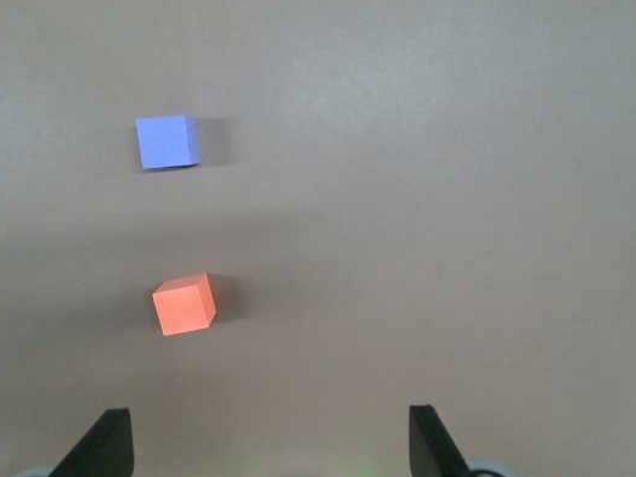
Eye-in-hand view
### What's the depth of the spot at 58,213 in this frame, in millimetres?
643 mm

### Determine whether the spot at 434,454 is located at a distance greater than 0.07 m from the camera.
yes

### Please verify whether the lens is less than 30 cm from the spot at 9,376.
no

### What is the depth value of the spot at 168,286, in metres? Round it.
0.63 m

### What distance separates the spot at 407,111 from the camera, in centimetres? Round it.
63 cm

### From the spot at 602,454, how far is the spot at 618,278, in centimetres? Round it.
29 cm

